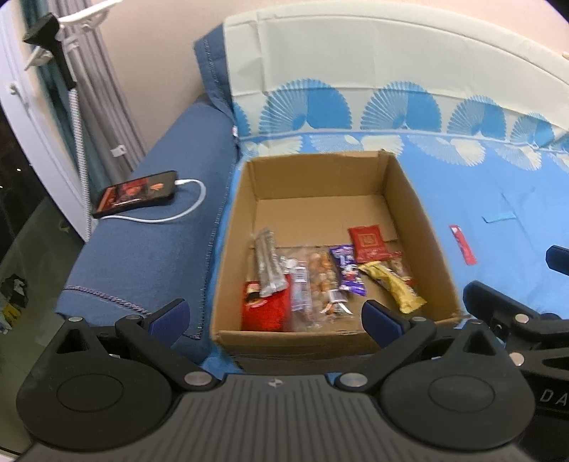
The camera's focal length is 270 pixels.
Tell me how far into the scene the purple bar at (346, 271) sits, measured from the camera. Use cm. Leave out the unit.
37.2
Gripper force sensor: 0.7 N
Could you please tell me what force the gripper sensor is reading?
0.7 N
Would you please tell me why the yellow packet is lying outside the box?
The yellow packet is actually inside the box.
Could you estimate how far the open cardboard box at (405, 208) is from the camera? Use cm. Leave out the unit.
40.2
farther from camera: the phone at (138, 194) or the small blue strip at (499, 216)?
small blue strip
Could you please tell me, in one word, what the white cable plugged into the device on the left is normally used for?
Charging
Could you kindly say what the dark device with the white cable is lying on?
On the blue armrest
